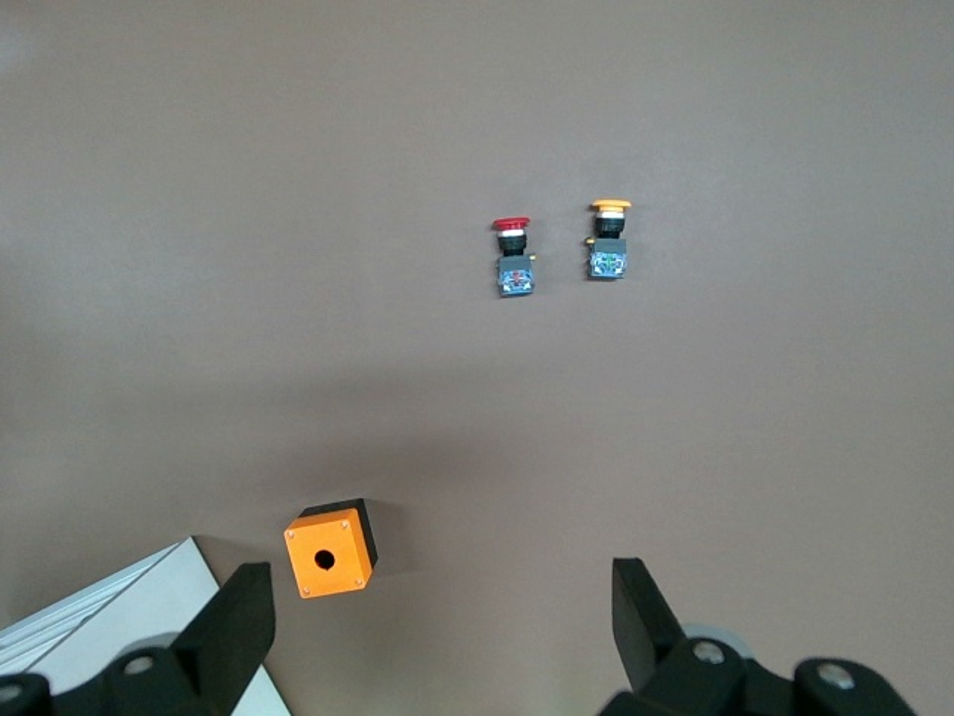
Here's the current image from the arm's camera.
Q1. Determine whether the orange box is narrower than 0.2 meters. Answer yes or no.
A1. yes

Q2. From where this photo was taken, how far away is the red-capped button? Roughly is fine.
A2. 0.58 meters from the camera.

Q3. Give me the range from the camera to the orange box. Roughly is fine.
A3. Around 0.59 meters.

